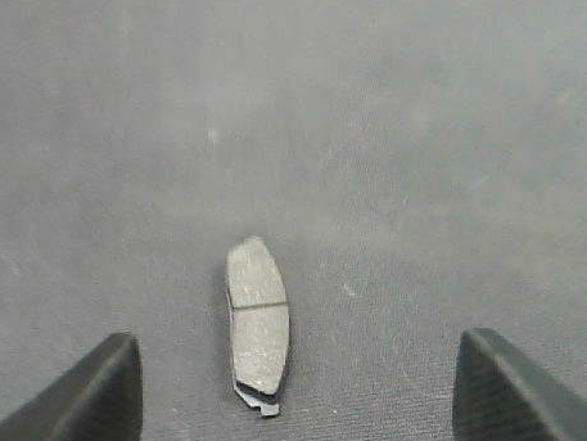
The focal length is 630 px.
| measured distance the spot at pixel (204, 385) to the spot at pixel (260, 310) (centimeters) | 5.1 |
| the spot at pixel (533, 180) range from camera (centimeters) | 44.7 |
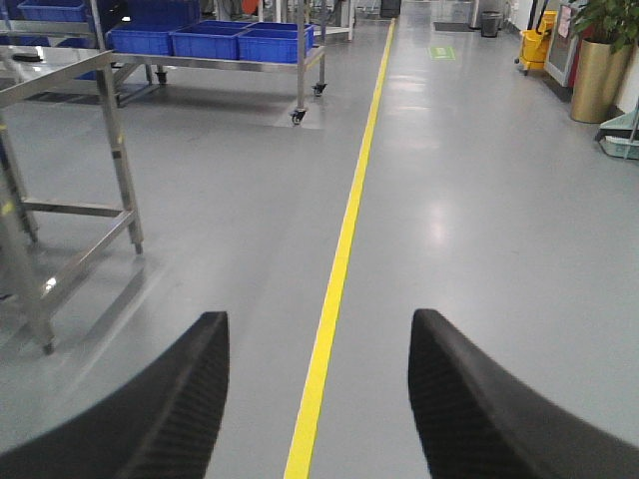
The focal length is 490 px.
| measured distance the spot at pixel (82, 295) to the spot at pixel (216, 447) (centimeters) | 78.2 |
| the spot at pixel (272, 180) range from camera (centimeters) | 250.9 |
